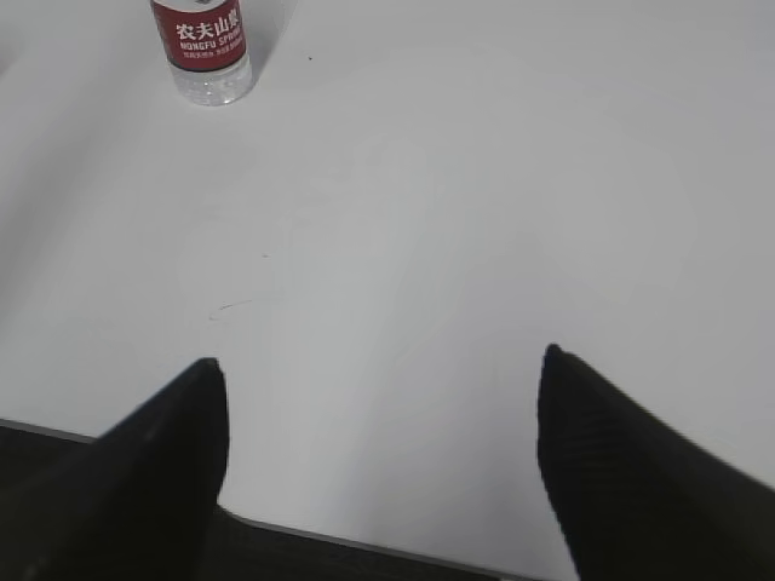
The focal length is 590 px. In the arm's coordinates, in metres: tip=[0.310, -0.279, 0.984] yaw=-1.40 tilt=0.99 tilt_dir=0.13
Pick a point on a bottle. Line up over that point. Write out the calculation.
Bottle: pixel (206, 47)
Going straight down, the gripper lands at: (357, 545)
Offset right in the image: about -0.117 m
Offset up in the image: about 0.345 m
Image right, in the arm's axes = (cos(yaw), sin(yaw)) = (cos(-1.40), sin(-1.40)) = (0.170, -0.985)
Image up, in the arm's axes = (-sin(yaw), cos(yaw)) = (0.985, 0.170)
Move = offset right * image right + offset up * image up = -0.117 * (0.170, -0.985) + 0.345 * (0.985, 0.170) = (0.320, 0.174) m
New position = tip + move = (0.310, -0.279) + (0.320, 0.174) = (0.630, -0.105) m
Length of the move = sqrt(0.320^2 + 0.174^2) = 0.364 m
Lined up before moving (within 0.02 m)? 0.364 >= 0.02, so no
